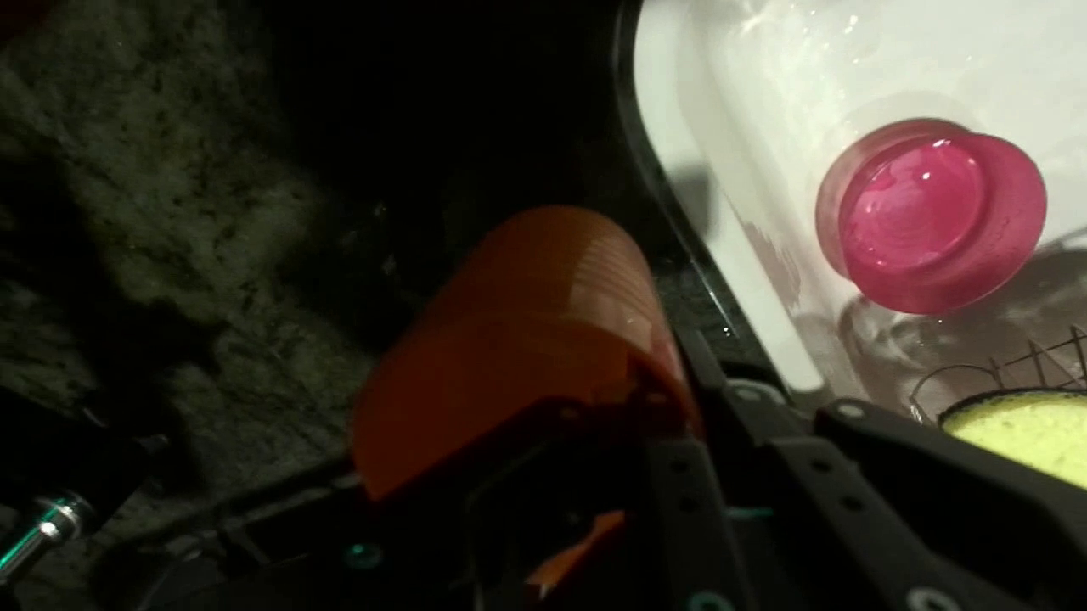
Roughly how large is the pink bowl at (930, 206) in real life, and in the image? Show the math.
Physical span ≈ 12.4 cm
Edge pixels: (898, 310), (957, 126)
Span in pixels = √((957 − 898)² + (310 − 126)²) = 193 px
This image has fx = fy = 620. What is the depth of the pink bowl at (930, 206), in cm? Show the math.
Depth = focal length × physical span / span in pixels = 620 × 12.4 / 193 = 39.8 cm
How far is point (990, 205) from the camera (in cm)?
41.7
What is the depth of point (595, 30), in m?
0.206
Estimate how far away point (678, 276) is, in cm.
24.4
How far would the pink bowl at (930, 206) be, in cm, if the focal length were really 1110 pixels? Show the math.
Depth = focal length × physical span / span in pixels = 1110 × 12.4 / 193 = 71.3 cm
